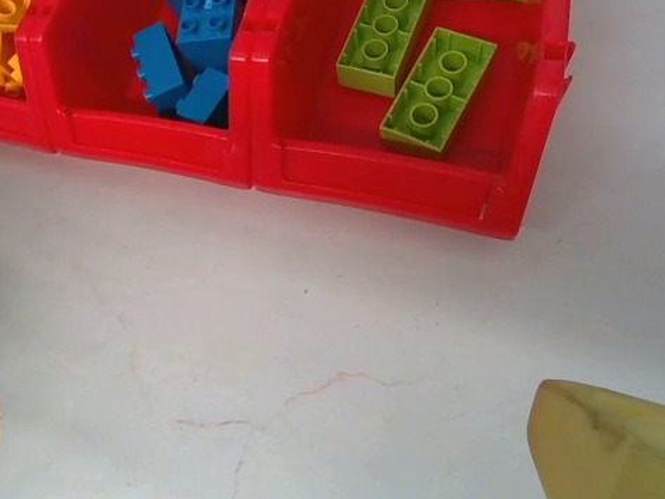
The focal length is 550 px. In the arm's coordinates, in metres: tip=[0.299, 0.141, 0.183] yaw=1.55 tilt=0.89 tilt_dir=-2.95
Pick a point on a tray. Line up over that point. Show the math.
Tray: at (371, 173)
Going straight down, the gripper lands at: (355, 427)
Error right in the picture: about 0.017 m
Error up in the picture: about 0.102 m
Picture right, in the arm's axes = (cos(yaw), sin(yaw)) = (cos(1.55), sin(1.55)) = (0.021, 1.000)
Picture up, in the arm's axes = (-sin(yaw), cos(yaw)) = (-1.000, 0.021)
Move = error right * picture right + error up * picture up = 0.017 * (0.021, 1.000) + 0.102 * (-1.000, 0.021) = (-0.102, 0.019) m
Goal = tip + move = (0.299, 0.141) + (-0.102, 0.019) = (0.197, 0.160) m
Distance to move = sqrt((-0.102)^2 + 0.019^2) = 0.104 m
Already lined up (within 0.02 m)? 0.104 >= 0.02, so no
